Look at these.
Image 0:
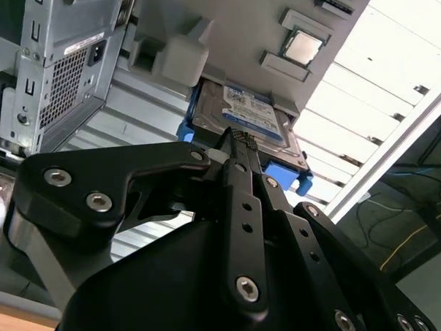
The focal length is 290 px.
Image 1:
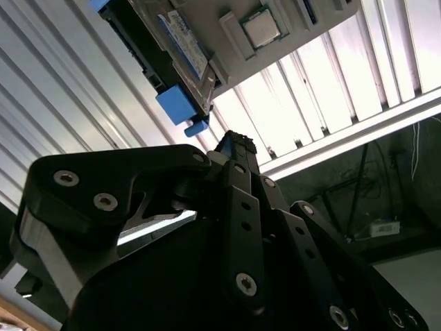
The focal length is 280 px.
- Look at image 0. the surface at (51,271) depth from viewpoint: 3 inches.
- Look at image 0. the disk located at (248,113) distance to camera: 11 inches.
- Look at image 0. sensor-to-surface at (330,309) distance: 3 inches.
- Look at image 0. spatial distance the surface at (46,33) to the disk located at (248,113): 7 inches.
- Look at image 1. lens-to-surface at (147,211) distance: 4 inches.
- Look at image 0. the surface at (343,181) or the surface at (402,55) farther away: The surface at (343,181).
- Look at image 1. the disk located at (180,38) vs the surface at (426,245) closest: The disk located at (180,38).
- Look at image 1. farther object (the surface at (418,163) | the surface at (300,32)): The surface at (418,163).
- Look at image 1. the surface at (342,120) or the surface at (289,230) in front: The surface at (289,230).
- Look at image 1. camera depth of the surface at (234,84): 14 inches.
